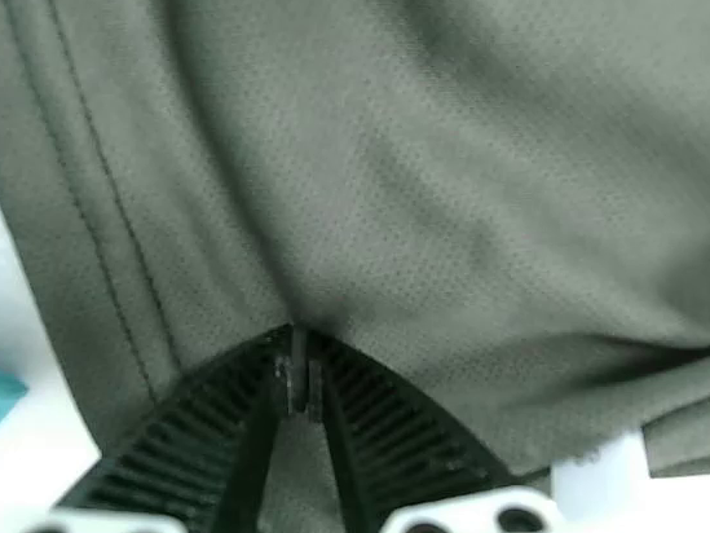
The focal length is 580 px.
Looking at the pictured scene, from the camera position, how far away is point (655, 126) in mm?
115

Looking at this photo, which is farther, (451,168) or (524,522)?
(451,168)

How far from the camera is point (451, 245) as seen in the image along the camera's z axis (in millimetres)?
121

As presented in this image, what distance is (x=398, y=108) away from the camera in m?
0.111

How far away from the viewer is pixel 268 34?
10.6 cm

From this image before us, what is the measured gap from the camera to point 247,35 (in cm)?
10.6

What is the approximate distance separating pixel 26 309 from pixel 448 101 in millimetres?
100

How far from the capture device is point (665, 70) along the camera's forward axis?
111 millimetres

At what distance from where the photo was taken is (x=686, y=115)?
114mm

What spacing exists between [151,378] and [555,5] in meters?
0.112

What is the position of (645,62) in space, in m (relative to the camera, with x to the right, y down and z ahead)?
(0.054, -0.038, 0.110)

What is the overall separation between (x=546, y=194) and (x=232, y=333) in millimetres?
74

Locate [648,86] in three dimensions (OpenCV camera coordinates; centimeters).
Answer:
(5.5, -3.4, 11.1)

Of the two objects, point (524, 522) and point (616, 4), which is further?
point (616, 4)

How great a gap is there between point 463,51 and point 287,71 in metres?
0.033

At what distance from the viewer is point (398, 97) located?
0.110 meters

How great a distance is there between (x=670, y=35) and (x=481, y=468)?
3.38 inches

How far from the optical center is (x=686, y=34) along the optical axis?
0.362 feet

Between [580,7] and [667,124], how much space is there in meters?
0.029

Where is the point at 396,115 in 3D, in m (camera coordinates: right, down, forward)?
(0.008, -0.029, 0.111)
